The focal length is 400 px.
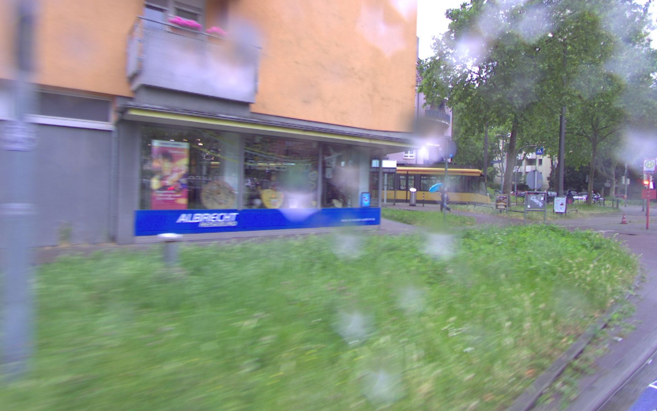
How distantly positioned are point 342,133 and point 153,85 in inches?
189

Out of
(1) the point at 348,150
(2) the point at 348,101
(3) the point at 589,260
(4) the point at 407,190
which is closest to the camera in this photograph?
(3) the point at 589,260

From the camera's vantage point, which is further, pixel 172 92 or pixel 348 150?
pixel 348 150

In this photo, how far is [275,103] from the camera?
10770 mm

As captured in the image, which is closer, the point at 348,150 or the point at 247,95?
the point at 247,95

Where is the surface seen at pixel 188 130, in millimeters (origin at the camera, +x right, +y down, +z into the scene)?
(-3504, -1798, 10123)

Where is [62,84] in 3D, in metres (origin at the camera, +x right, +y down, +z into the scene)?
(-5.27, -2.31, 8.02)

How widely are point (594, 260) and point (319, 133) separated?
658 cm

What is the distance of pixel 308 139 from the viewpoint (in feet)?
36.7

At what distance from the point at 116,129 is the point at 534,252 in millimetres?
8716

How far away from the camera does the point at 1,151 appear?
7610 mm

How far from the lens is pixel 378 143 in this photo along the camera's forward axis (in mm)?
12159

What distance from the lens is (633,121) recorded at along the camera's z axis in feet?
109

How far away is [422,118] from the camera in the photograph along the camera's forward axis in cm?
4347

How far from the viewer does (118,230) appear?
863 cm

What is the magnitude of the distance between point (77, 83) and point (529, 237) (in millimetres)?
10004

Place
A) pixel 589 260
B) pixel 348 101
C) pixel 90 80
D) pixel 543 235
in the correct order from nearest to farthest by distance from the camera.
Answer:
pixel 589 260 < pixel 90 80 < pixel 543 235 < pixel 348 101

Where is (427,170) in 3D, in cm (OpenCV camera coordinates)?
(763, -258, 3049)

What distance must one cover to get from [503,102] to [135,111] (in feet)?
78.0

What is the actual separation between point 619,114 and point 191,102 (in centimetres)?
3503

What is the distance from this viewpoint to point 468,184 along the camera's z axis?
1188 inches

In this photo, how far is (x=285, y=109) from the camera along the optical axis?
1094cm

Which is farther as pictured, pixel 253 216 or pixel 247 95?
pixel 253 216
